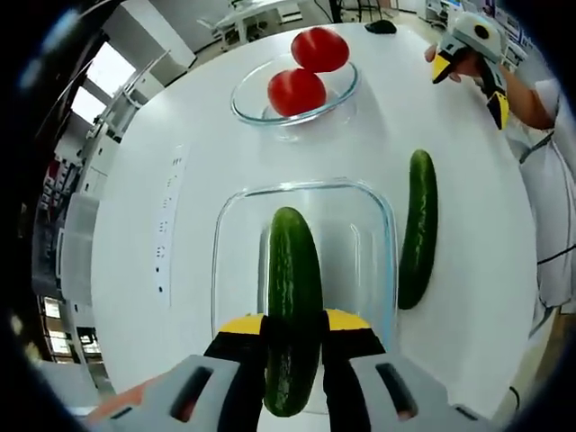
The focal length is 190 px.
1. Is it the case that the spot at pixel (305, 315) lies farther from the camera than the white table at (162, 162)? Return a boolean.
false
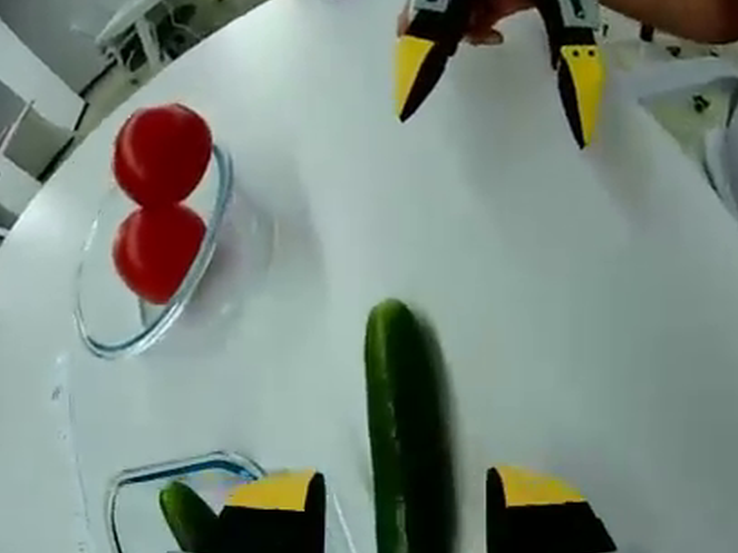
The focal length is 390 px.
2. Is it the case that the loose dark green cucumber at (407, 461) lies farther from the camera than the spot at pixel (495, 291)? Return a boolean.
false
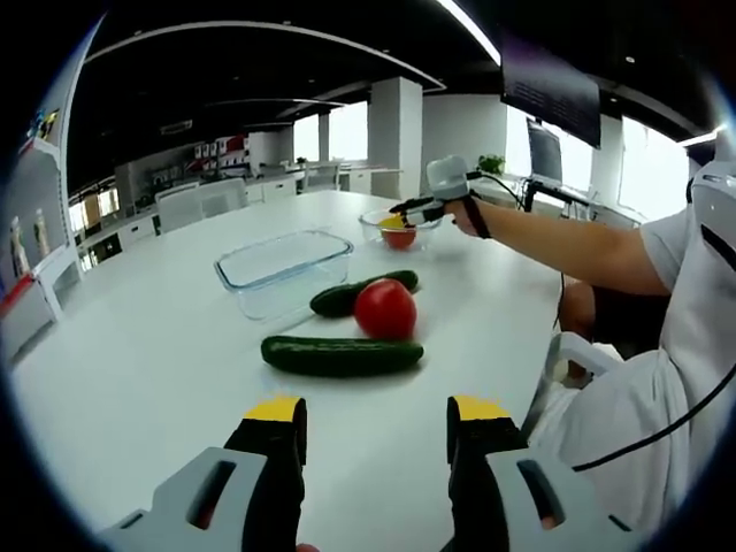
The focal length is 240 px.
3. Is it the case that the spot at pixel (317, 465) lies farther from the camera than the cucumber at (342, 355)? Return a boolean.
false
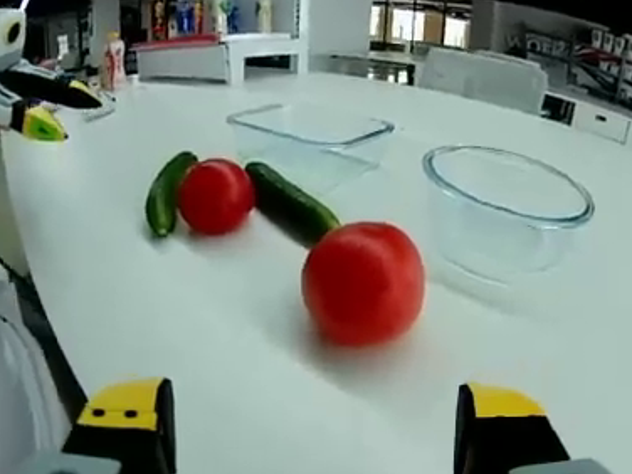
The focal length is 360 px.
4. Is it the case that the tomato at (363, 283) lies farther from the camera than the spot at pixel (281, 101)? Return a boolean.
false
